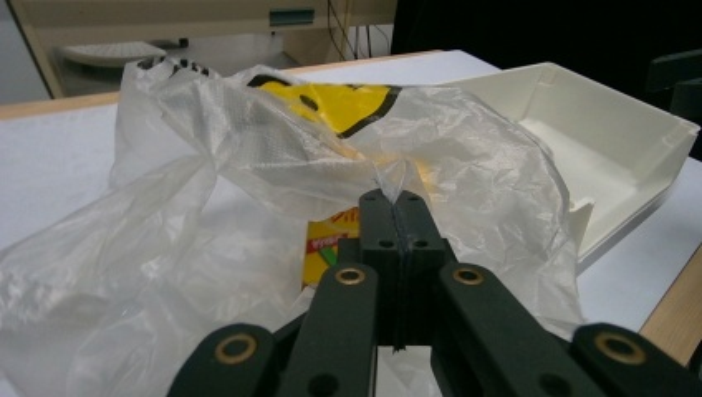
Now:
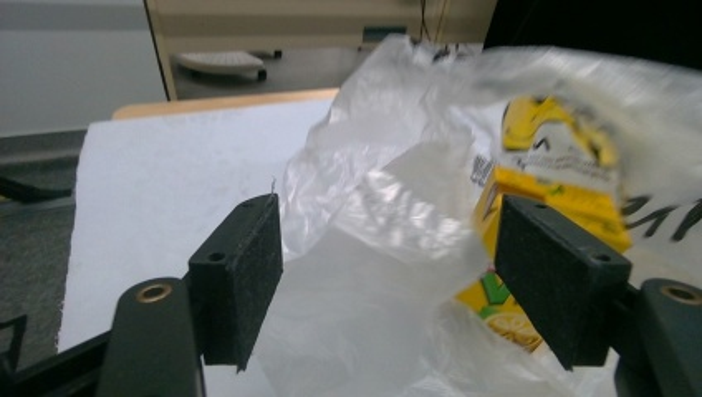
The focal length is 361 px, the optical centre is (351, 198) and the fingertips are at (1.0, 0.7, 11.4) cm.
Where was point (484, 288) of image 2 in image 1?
[326, 259]
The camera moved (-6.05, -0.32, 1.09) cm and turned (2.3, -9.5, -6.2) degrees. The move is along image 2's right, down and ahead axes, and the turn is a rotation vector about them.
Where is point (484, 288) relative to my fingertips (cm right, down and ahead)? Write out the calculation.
Same point in image 1: (326, 259)
Lens distortion: small
With the camera's turn undone = (326, 259) rotated by (-2.3, 9.5, 6.2) degrees = (379, 274)
Disparity in x = 379 - 484 = -105 px
Pixels from centre = 379 - 351 = 28 px
Depth = (focal length * move right - pixels from centre * move ahead) / disparity = (361 * (-6.05) - 28 * 1.09) / (-105) = (-2184.05 - 30.52) / (-105) = -2214.57 / (-105) = 21.1 cm
Right of the camera = (x - centre x) * depth / focal length = (484 - 351) * 21.1 / 361 = 7.8 cm
Down from the camera = (y - centre y) * depth / focal length = (288 - 198) * 21.1 / 361 = 5.3 cm
From the fingertips = (right, down, depth) - fingertips = (7.8, 5.3, 21.1) - (1.0, 0.7, 11.4) = (6.8, 4.6, 9.7) cm
Would the fingertips close on that exact spot? no
